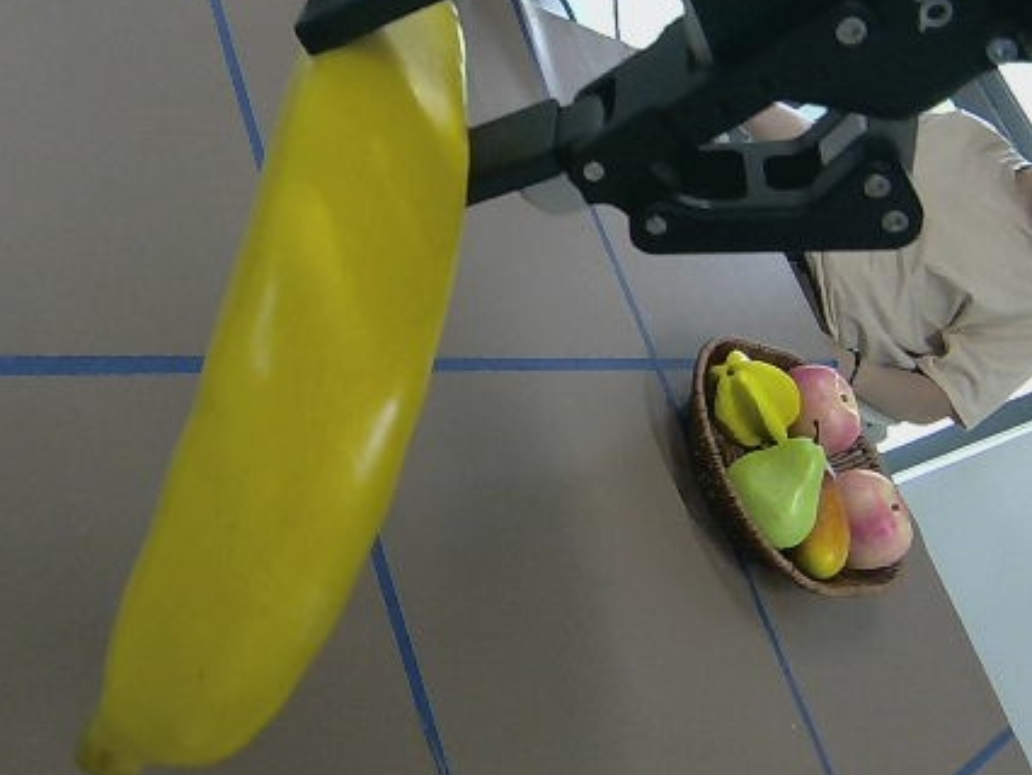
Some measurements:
To pass between the banana located at (284, 473) and the green pear located at (778, 478) without going around either, which side of the banana located at (284, 473) should the fingers skim past, left or right?

right

If I tell someone to run a cable straight from the camera to one object, which needs more cable, the banana located at (284, 473) or the green pear located at (778, 478)?

the green pear

If the green pear located at (778, 478) tows the banana located at (284, 473) behind it, which way is the pair heading in the image, left or right?

right

